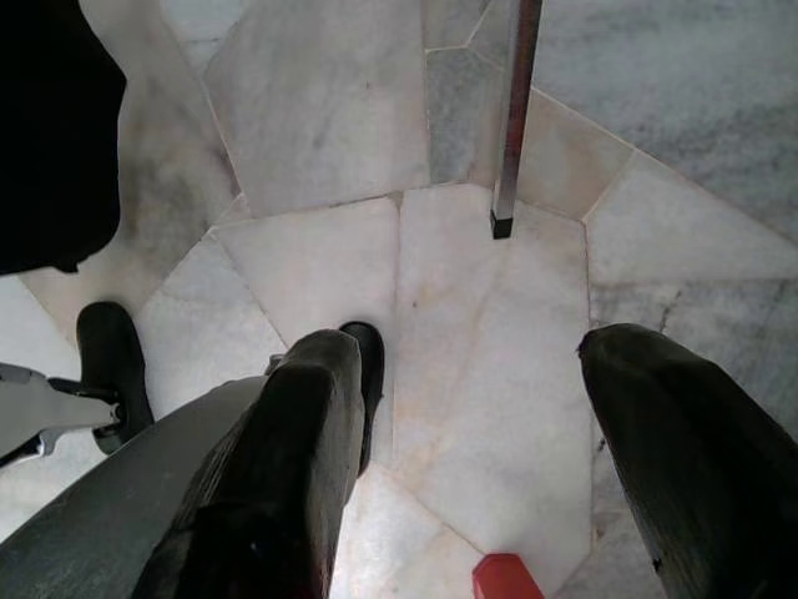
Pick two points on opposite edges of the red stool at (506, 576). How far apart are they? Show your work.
Physical span ≈ 7.1 cm
Edge pixels: (473, 576), (531, 576)
Span in pixels = 531 − 473 = 58 px
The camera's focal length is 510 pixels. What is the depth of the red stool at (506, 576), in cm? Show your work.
Depth = focal length × physical span ÷ span in pixels = 510 × 7.1 ÷ 58 = 62.4 cm
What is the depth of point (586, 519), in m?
0.653
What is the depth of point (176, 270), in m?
0.646
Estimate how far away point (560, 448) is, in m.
0.650
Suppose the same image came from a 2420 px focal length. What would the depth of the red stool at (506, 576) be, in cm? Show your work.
Depth = focal length × physical span ÷ span in pixels = 2420 × 7.1 ÷ 58 = 296.2 cm
